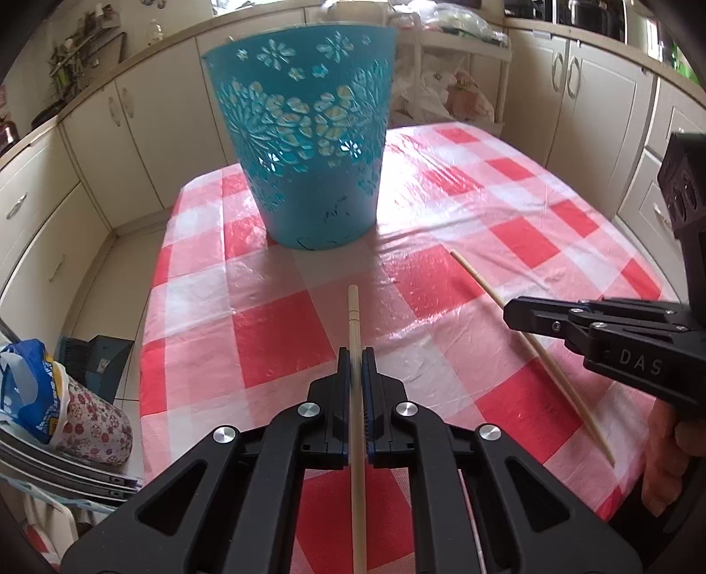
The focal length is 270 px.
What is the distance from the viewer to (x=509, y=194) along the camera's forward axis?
255 millimetres

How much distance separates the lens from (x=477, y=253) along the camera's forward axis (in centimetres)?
19.9

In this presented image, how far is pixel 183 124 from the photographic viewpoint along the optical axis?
73.2 centimetres

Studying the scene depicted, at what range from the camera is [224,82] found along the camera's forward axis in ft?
0.35

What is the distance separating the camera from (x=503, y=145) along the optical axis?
344 mm

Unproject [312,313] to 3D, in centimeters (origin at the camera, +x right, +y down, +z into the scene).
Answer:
(-2.5, 1.7, 17.1)

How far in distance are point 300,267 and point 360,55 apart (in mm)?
148

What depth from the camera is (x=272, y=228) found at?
0.20 m

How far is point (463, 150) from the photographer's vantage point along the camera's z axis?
32.8cm

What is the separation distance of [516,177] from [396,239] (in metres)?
0.21

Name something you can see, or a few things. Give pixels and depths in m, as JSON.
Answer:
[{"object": "bin", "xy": [305, 133], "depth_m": 0.132}, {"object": "tabletop", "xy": [441, 274], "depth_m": 0.188}]

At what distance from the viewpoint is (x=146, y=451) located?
104 millimetres

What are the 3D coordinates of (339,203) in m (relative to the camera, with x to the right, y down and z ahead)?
(-0.008, -0.057, 0.179)

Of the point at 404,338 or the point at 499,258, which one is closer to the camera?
the point at 404,338

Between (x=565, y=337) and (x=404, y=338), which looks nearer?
(x=565, y=337)

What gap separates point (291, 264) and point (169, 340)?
0.11m

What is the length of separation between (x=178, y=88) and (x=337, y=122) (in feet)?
3.23
